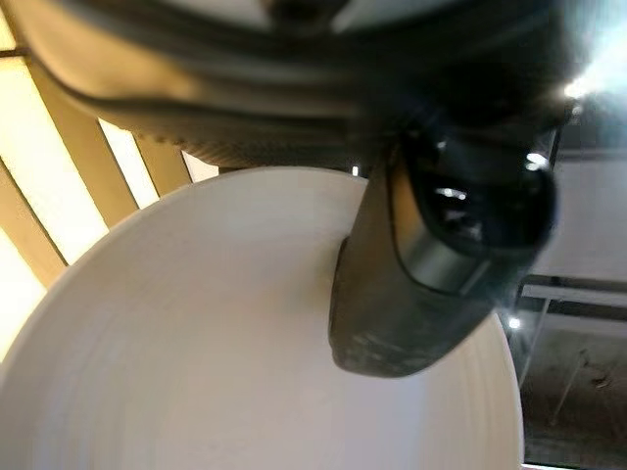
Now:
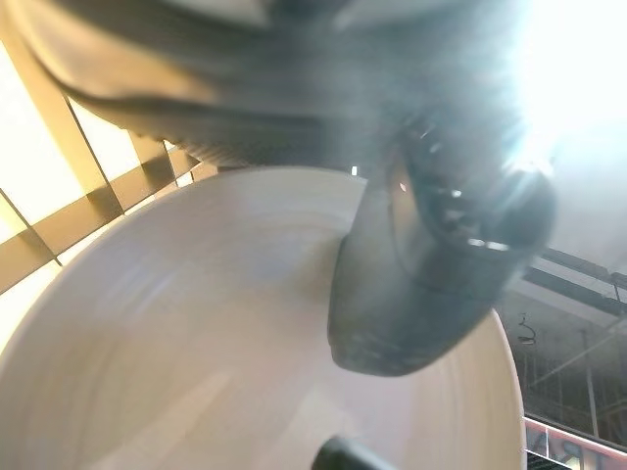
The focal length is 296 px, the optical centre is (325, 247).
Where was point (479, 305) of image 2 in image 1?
on the gripper
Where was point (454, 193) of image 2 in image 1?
moved
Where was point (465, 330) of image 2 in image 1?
on the gripper
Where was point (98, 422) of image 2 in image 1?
out of view
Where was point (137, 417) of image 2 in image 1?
out of view
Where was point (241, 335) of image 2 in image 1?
out of view
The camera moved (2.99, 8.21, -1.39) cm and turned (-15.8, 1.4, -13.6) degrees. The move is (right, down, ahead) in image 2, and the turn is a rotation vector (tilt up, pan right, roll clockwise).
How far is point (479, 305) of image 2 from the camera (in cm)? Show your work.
Same point in image 1: it moves with the camera, so can't triangulate
Depth ≈ 7.3 cm
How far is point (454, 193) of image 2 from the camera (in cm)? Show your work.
Same point in image 1: it moved, so can't triangulate
Depth ≈ 6.8 cm
